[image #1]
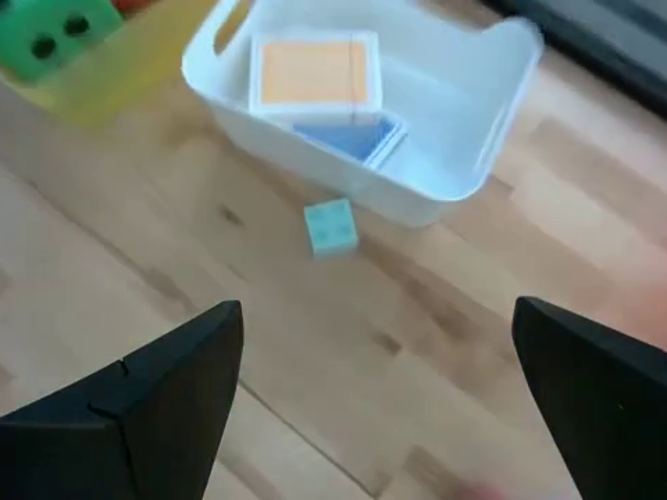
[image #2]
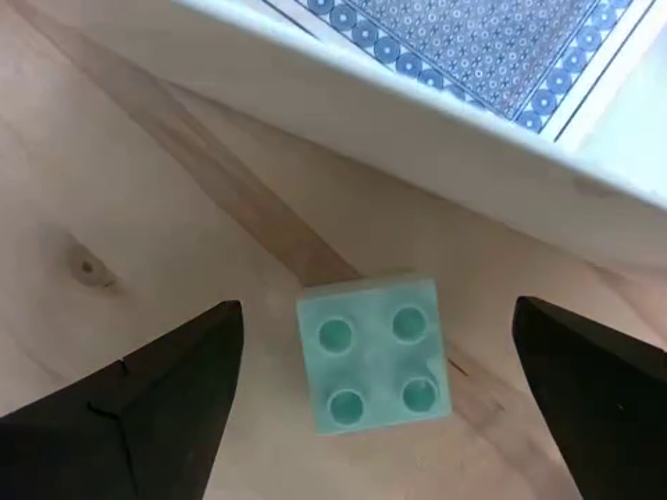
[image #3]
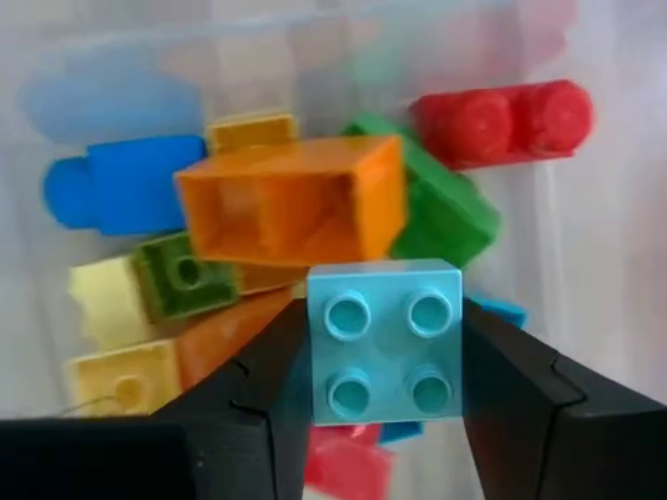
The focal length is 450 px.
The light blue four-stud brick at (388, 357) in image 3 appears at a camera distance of 9.2cm.
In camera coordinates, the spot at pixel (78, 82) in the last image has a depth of 18.2cm.
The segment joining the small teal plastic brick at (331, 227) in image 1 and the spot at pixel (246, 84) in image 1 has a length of 12.2cm.
